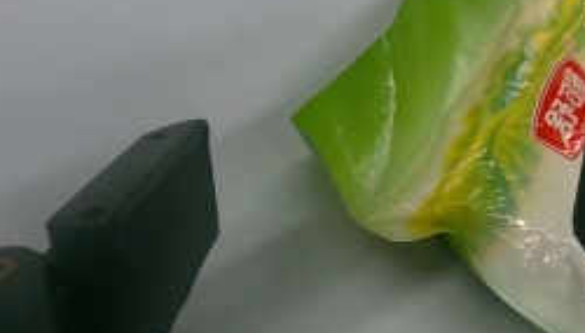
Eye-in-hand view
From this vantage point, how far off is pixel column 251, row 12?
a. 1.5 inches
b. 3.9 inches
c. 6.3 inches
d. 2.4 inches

c.

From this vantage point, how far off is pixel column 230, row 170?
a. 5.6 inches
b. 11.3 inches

a.

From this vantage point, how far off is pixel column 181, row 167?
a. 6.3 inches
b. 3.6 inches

b.

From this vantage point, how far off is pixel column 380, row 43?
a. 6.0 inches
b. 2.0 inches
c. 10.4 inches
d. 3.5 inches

a.

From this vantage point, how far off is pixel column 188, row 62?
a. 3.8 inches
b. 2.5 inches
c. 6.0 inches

c.

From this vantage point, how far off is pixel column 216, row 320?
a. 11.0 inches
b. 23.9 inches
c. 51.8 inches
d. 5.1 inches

d.

